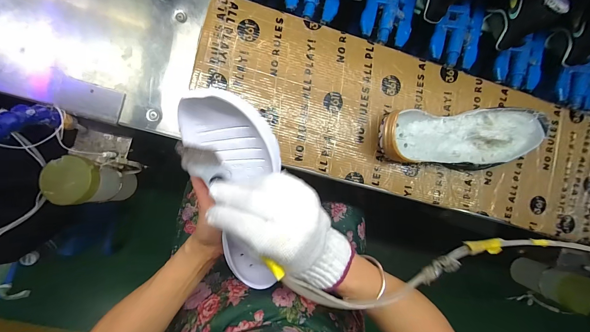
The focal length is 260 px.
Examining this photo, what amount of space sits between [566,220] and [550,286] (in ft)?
0.578

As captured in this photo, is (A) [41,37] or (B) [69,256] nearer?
(A) [41,37]

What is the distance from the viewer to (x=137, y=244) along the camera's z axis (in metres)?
1.054

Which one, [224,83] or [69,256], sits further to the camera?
[69,256]

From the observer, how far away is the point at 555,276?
544 millimetres

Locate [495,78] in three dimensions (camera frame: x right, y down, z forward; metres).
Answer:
(0.392, -0.171, 0.510)

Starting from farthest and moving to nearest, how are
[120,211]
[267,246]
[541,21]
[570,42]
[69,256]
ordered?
[120,211]
[69,256]
[570,42]
[541,21]
[267,246]

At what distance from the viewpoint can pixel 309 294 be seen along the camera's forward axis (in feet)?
0.761

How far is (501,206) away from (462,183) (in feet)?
0.292

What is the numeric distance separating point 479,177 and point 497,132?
9.4 centimetres

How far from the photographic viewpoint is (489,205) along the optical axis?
466mm

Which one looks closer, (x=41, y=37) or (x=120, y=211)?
(x=41, y=37)

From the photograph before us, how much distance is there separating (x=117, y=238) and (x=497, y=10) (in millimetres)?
1296

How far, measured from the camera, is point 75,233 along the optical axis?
2.819ft

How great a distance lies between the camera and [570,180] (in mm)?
480

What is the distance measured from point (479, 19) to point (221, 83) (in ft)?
1.657

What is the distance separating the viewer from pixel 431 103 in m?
0.441

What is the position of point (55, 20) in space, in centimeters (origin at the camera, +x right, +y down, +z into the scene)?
(-33.9, -20.6, 36.9)

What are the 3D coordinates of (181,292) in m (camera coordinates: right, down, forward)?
(-0.147, 0.163, 0.337)

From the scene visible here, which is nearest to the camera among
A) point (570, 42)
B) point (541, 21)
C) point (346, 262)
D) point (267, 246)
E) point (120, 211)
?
point (267, 246)

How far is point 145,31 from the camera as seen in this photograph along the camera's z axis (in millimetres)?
388

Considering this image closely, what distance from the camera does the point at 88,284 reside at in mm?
928

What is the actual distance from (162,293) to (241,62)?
1.116 ft
